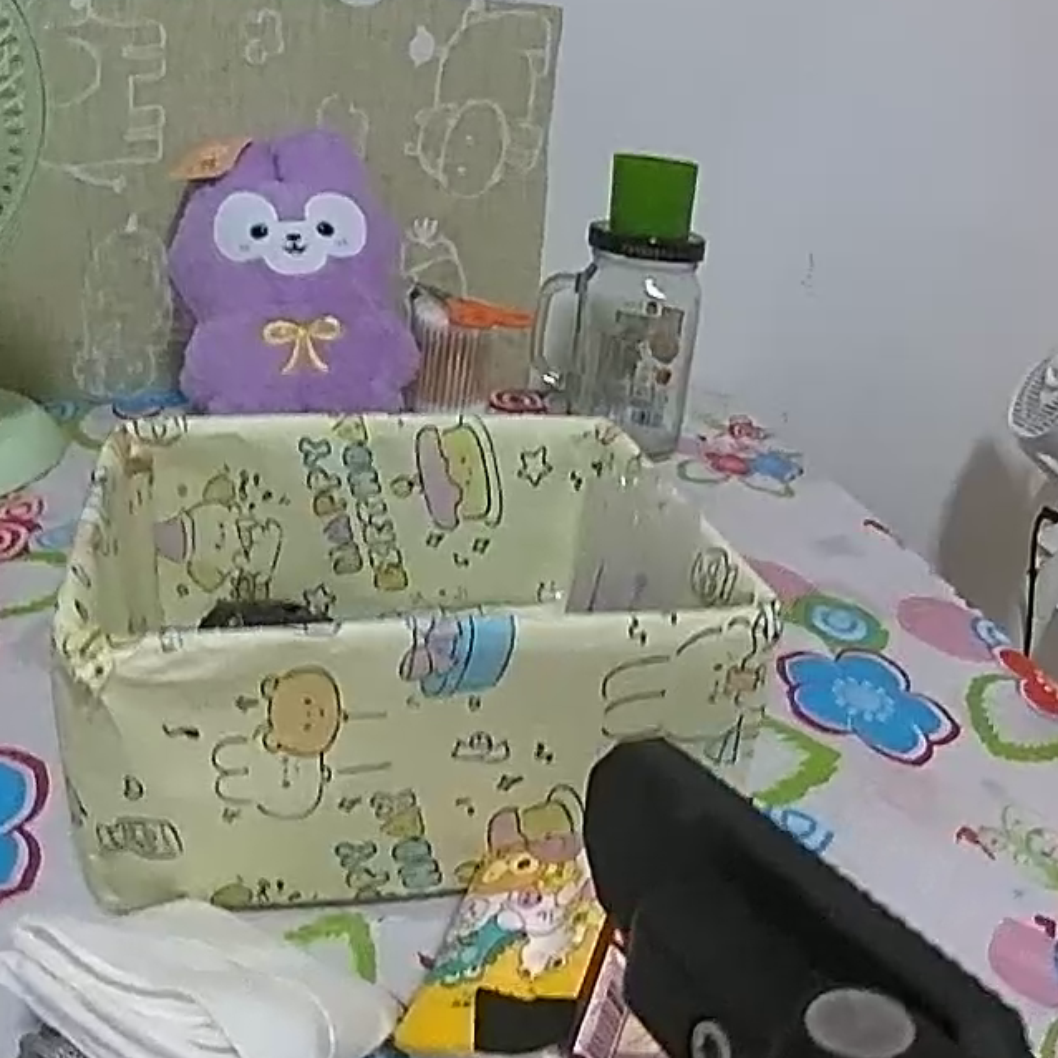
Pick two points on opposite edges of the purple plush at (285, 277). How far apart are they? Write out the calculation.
Real size ≈ 13.5 cm
Opposite edges: (176, 289), (399, 265)
Apparent size = √((399 − 176)² + (289 − 265)²) = 224 px
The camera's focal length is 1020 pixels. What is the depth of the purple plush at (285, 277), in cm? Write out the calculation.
Depth = focal length × real size ÷ apparent size = 1020 × 13.5 ÷ 224 = 61.5 cm
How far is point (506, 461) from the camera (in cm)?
38.9
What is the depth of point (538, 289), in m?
0.705
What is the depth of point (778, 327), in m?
0.748
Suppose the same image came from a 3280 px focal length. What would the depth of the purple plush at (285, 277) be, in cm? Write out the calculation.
Depth = focal length × real size ÷ apparent size = 3280 × 13.5 ÷ 224 = 197.7 cm
